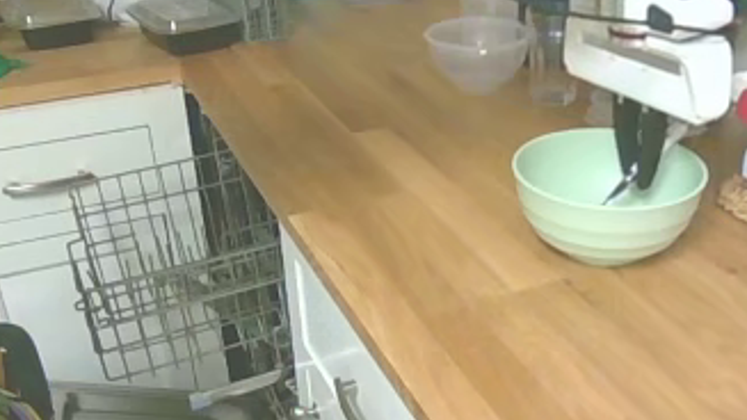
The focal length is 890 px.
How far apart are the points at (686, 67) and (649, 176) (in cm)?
15.6
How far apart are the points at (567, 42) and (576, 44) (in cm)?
1.5
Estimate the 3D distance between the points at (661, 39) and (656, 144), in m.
0.13
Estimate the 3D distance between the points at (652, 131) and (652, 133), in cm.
0.3
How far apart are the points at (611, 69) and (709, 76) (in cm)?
12.2
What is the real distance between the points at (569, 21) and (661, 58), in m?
0.13
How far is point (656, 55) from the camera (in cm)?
81.2
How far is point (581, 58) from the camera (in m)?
0.91
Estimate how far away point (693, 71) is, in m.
0.77
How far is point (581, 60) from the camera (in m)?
0.91
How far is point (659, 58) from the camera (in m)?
0.81
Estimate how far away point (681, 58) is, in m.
0.78
